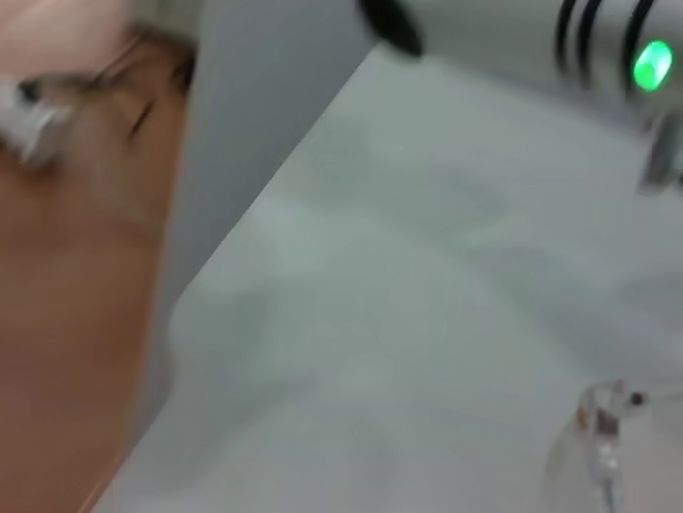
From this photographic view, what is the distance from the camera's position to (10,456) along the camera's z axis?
1348 millimetres

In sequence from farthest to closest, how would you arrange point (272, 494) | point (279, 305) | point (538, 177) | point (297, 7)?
point (297, 7) > point (538, 177) > point (279, 305) > point (272, 494)

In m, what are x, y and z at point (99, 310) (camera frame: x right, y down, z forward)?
(-0.392, 0.087, 1.617)

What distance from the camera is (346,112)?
2.129 ft

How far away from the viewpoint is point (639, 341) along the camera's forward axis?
1.806 ft

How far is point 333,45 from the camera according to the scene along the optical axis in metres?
0.863

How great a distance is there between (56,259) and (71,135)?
1.263 feet

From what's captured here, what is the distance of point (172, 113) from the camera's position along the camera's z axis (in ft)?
7.001

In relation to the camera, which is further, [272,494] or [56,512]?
[56,512]

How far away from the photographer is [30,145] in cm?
183.0

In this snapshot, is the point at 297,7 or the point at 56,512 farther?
the point at 56,512

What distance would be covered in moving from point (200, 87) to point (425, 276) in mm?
475

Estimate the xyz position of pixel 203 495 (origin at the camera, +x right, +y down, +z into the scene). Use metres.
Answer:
(-0.054, 0.094, 0.397)

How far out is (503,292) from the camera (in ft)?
1.804

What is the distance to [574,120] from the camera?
2.403 ft

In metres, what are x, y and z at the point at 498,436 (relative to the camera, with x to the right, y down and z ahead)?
(0.073, 0.084, 0.466)

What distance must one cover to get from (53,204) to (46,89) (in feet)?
1.237

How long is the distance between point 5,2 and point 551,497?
2.199 metres

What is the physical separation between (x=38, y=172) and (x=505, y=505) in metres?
1.565

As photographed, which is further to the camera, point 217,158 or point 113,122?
point 113,122

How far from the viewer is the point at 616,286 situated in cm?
58.4

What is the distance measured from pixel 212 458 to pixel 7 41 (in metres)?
1.993

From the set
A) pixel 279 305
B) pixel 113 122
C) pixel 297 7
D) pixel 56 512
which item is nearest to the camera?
pixel 279 305
